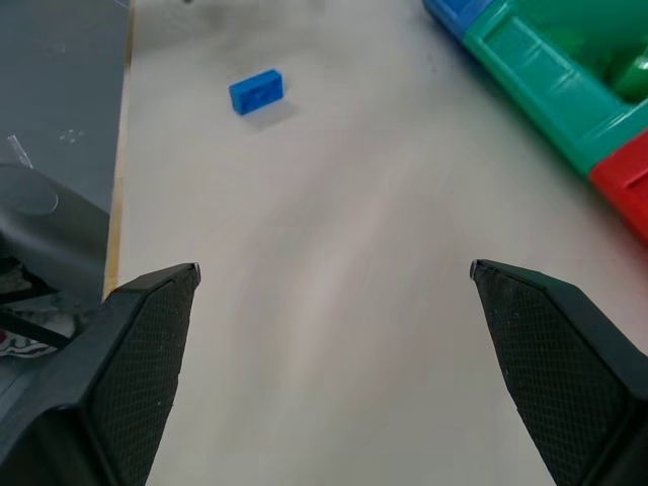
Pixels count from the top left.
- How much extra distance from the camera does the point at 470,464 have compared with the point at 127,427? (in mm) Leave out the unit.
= 55
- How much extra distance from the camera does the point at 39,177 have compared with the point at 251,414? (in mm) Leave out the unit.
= 228
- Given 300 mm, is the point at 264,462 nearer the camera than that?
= yes
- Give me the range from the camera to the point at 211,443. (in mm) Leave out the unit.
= 129
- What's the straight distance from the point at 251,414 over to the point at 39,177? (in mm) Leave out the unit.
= 347
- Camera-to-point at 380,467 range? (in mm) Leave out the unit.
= 126
